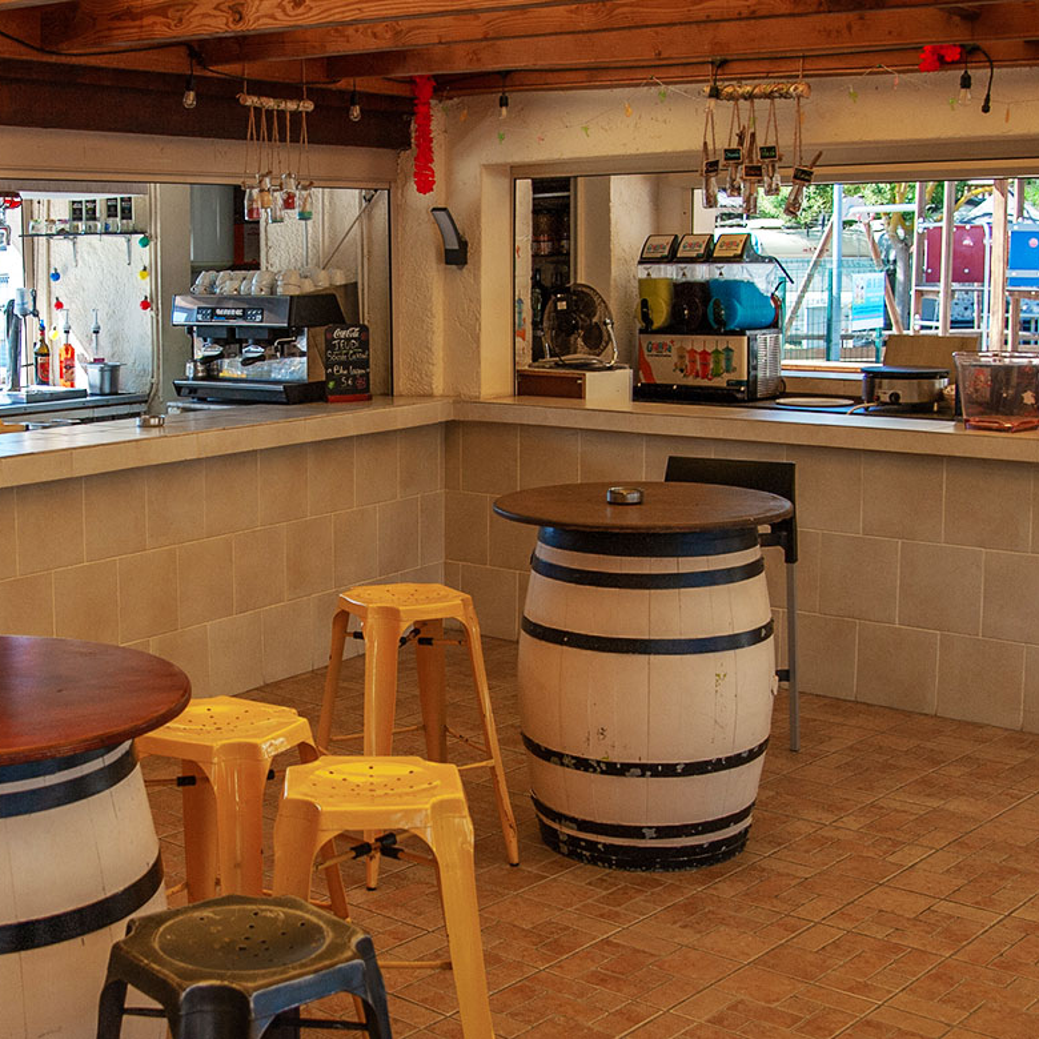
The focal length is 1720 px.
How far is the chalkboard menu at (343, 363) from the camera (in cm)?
697.3
